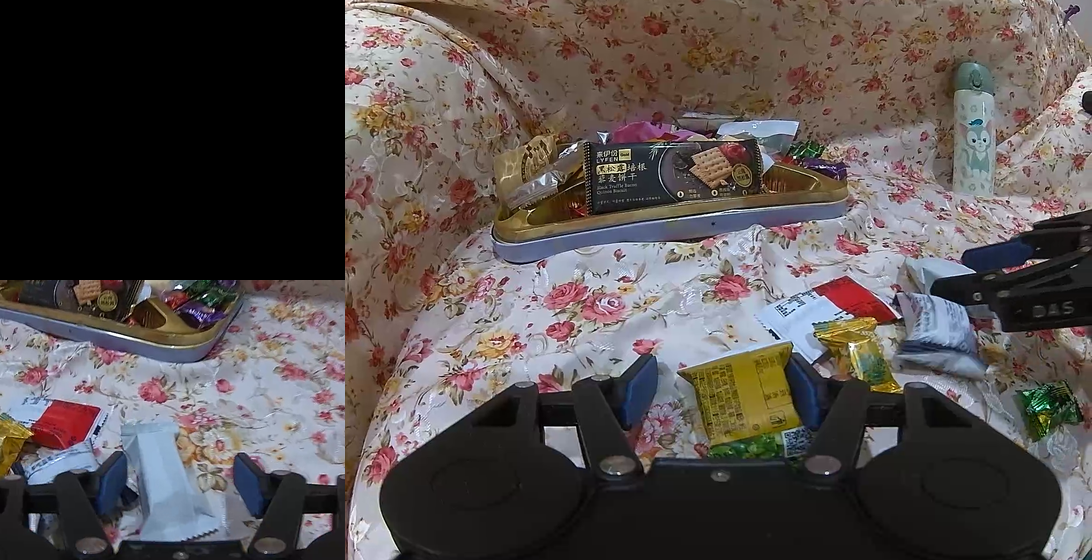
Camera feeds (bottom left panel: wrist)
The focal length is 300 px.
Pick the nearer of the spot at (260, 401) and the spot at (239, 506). the spot at (239, 506)
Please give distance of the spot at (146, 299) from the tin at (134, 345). approx. 5.3 centimetres
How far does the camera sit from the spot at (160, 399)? approx. 23.1 centimetres
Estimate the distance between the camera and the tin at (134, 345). approx. 24.3 centimetres
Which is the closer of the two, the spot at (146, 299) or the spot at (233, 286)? the spot at (146, 299)
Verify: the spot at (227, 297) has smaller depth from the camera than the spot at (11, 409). nope
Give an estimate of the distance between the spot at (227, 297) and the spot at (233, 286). approx. 3.7 centimetres
